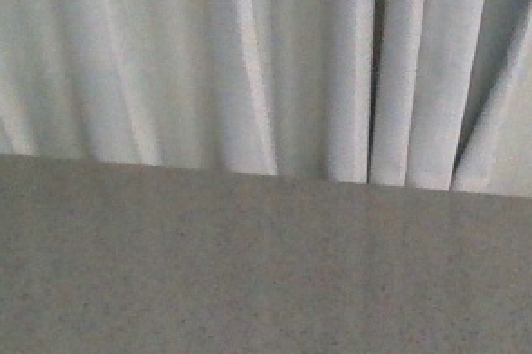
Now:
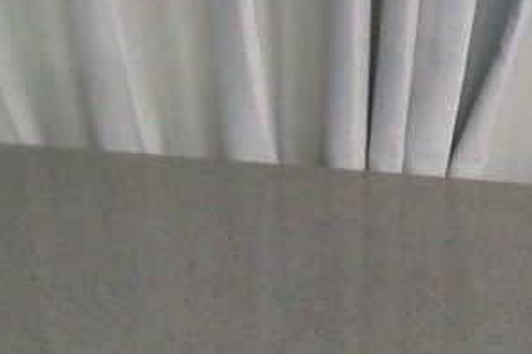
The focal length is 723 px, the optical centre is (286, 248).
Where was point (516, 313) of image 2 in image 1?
[523, 336]
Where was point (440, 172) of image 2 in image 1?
[444, 186]
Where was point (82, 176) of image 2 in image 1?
[76, 187]
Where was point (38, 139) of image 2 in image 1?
[33, 150]
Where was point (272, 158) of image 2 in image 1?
[271, 170]
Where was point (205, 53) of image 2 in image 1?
[203, 62]
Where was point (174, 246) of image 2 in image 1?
[170, 263]
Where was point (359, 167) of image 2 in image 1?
[360, 180]
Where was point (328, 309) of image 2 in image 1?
[328, 331]
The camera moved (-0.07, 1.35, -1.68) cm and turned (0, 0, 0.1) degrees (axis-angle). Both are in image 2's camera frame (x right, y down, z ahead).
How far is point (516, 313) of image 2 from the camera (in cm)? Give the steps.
Same point in image 1: (523, 336)
Lens distortion: small
With the camera's turn undone = (523, 336) rotated by (0, 0, -0.1) degrees = (523, 336)
Parallax in y = 336 − 313 = 23 px
Pixels from centre = 336 − 248 = 88 px
Depth = (focal length × move down − pixels from centre × move ahead) / parallax = (723 × 1.35 − 88 × (-1.68)) / 23 = (976.05 − (-147.84)) / 23 = 1123.89 / 23 = 48.9 cm
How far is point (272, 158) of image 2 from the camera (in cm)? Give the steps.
Same point in image 1: (271, 170)
Lens distortion: small
With the camera's turn undone = (271, 170) rotated by (0, 0, -0.1) degrees = (271, 170)
Parallax in y = 170 − 158 = 12 px
Pixels from centre = 170 − 248 = -78 px
Depth = (focal length × move down − pixels from centre × move ahead) / parallax = (723 × 1.35 − (-78) × (-1.68)) / 12 = (976.05 − 131.04) / 12 = 845.01 / 12 = 70.4 cm
